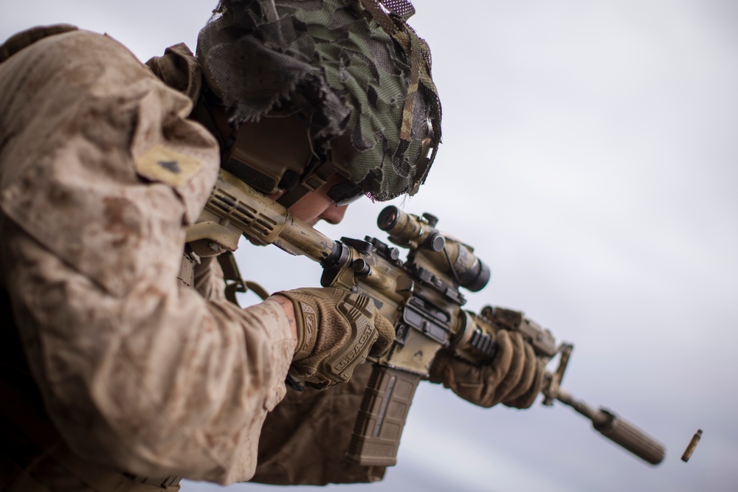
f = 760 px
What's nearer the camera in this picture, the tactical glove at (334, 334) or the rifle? The tactical glove.
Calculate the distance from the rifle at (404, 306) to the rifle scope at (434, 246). 101 millimetres.
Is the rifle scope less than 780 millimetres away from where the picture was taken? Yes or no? No.
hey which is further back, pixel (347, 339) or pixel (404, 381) Pixel (404, 381).
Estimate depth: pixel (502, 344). 1313 millimetres.
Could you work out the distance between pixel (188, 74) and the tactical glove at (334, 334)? 318 millimetres.
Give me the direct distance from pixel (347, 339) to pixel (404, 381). 373 millimetres.
